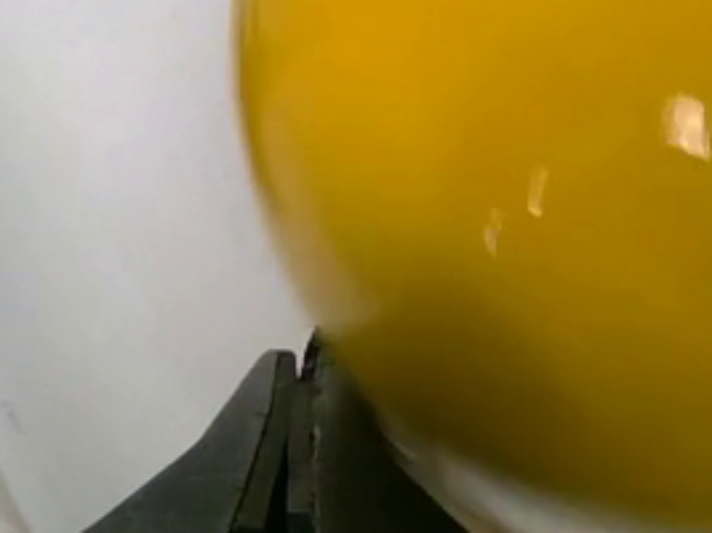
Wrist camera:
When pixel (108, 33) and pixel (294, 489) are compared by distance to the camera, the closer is pixel (294, 489).
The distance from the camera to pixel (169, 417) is 325 mm.
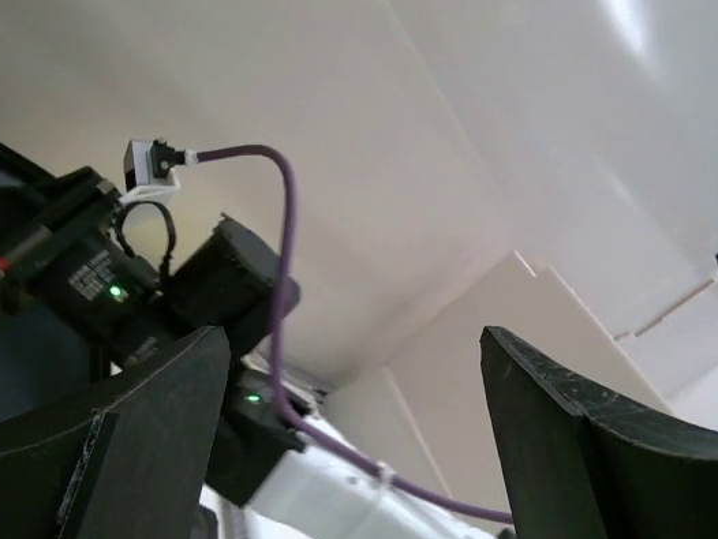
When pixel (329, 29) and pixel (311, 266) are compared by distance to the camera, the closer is pixel (329, 29).
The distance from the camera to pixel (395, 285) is 1045 mm.
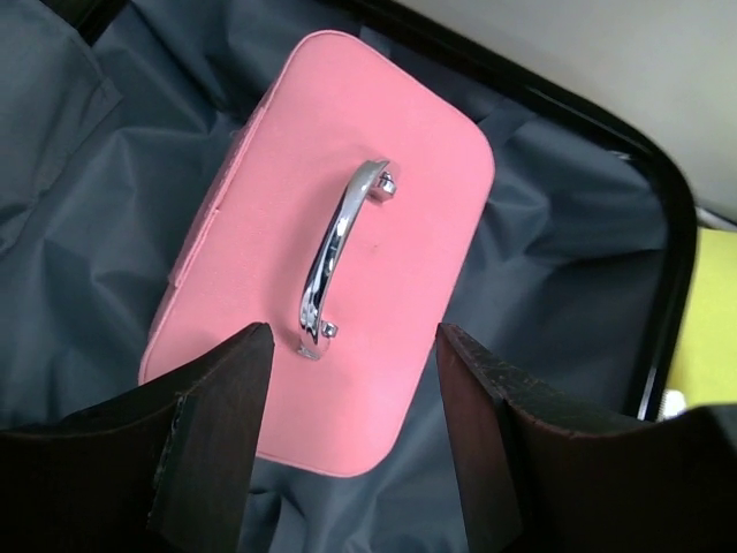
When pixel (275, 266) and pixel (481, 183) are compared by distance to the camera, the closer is pixel (275, 266).
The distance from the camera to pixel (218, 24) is 318 mm.
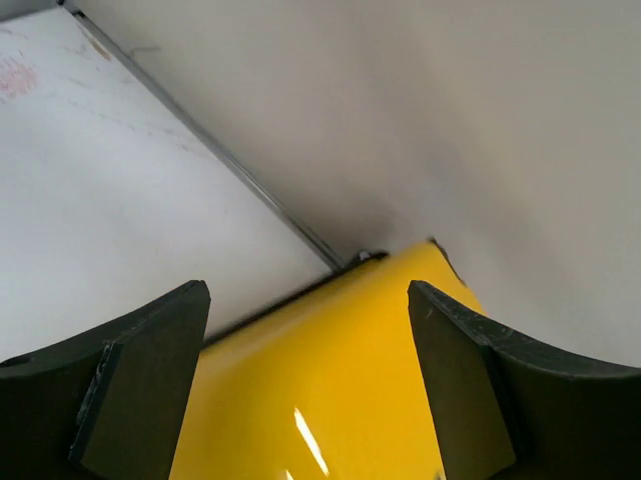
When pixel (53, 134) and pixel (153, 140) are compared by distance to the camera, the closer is pixel (53, 134).
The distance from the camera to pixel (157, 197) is 442 mm.
